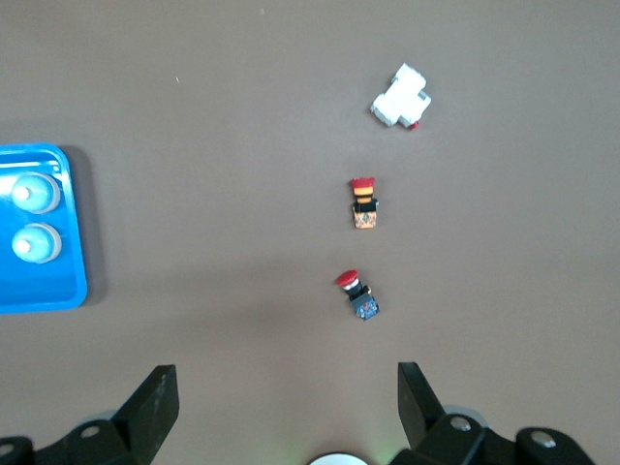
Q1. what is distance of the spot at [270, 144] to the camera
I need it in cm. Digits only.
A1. 60

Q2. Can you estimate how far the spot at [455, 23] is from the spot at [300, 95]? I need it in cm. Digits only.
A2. 26

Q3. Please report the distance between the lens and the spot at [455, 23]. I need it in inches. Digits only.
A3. 22

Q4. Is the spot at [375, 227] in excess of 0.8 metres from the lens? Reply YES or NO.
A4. NO.

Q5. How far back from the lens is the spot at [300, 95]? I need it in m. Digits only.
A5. 0.59

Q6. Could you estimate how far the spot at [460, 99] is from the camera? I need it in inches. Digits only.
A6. 23

